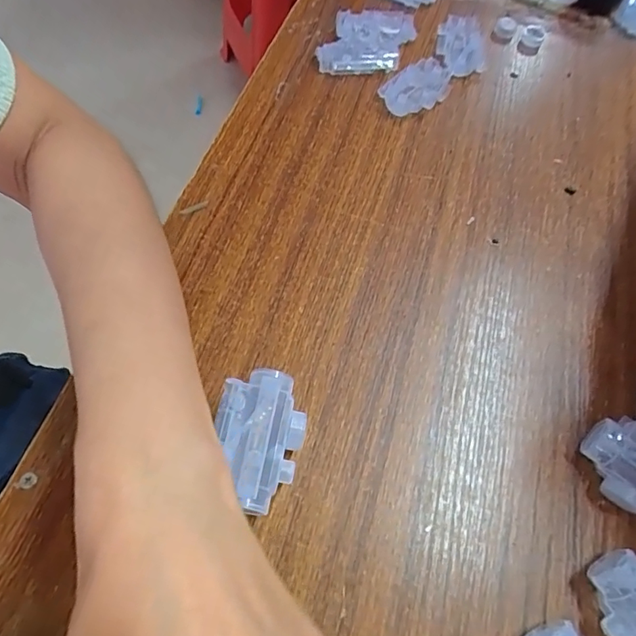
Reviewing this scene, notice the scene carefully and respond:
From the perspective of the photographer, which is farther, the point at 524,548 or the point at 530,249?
the point at 530,249

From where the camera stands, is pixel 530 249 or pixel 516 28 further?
pixel 516 28

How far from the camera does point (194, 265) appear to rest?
0.312 metres

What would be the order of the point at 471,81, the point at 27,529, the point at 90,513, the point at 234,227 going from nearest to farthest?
the point at 90,513 < the point at 27,529 < the point at 234,227 < the point at 471,81

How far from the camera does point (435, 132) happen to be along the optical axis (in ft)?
1.245

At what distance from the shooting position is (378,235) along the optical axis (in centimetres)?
33.2

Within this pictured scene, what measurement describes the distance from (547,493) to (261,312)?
0.193 metres

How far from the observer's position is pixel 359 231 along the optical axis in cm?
33.2

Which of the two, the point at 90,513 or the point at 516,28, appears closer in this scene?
the point at 90,513

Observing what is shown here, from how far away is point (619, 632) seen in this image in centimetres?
22.0

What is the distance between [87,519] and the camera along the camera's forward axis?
14.7 cm

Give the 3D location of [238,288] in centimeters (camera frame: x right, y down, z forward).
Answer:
(-5.1, -1.9, 30.6)

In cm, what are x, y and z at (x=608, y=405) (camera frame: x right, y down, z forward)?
(17.3, 5.2, 28.4)

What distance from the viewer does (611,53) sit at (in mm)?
441

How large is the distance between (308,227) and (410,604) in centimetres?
22.9

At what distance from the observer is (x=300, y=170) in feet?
1.156

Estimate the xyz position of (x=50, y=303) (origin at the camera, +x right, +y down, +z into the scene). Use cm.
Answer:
(-71.6, -4.0, 128.7)

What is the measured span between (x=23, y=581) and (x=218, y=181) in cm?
25.9

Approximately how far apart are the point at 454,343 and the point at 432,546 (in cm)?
11.6

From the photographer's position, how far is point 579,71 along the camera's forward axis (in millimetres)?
420

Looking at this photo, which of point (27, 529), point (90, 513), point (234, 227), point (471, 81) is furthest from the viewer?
point (471, 81)

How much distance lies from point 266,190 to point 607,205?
253 millimetres

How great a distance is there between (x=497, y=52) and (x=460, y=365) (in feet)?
1.014
